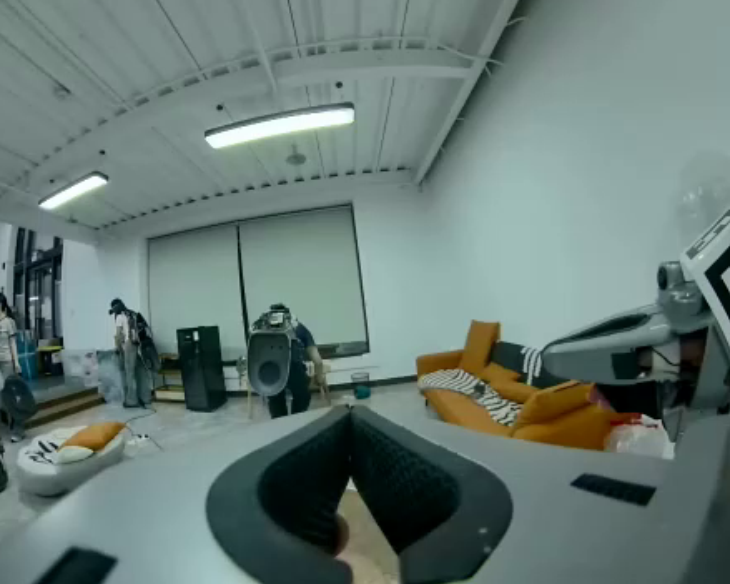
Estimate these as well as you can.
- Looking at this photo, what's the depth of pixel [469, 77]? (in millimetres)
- It's about 1579 millimetres away.
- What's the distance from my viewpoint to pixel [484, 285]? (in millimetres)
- It's about 2443 millimetres away.
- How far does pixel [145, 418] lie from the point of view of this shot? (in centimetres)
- Looks like 227.8 centimetres.
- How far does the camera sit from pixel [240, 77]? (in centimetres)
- The camera is 140.5 centimetres from pixel [240, 77].
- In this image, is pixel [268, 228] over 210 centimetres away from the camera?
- Yes.
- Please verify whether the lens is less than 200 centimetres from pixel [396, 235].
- No.
